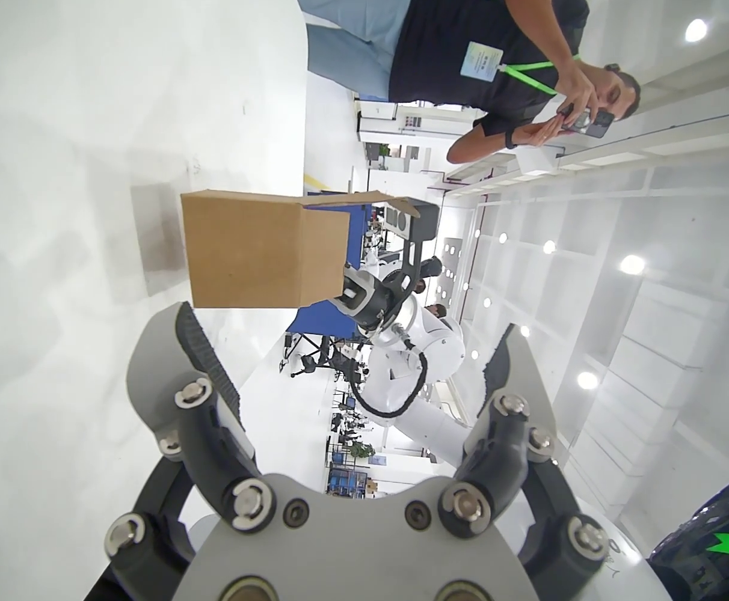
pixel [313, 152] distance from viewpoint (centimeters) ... 340
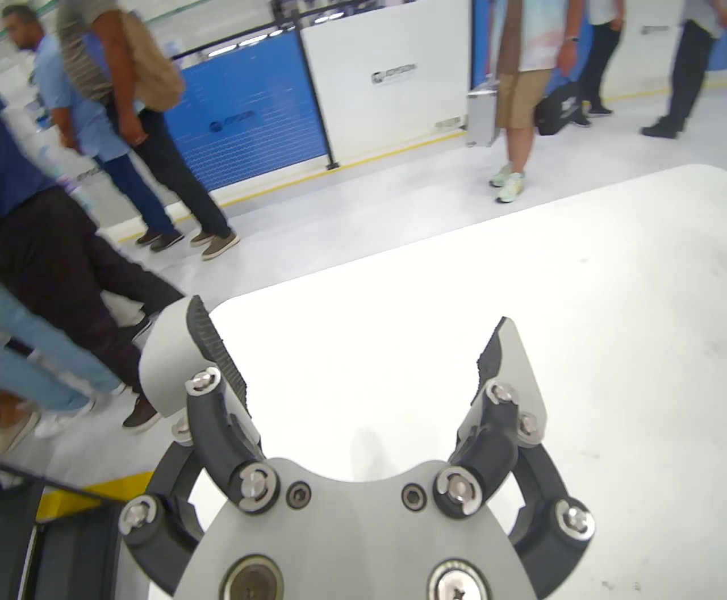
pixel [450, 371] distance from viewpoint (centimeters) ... 29
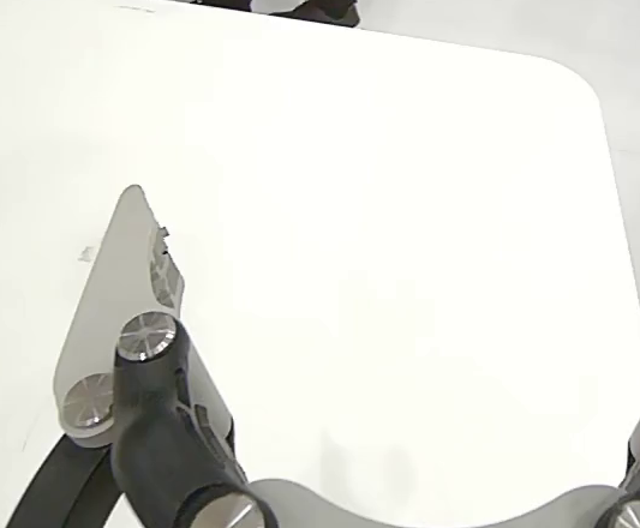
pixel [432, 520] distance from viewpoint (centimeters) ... 26
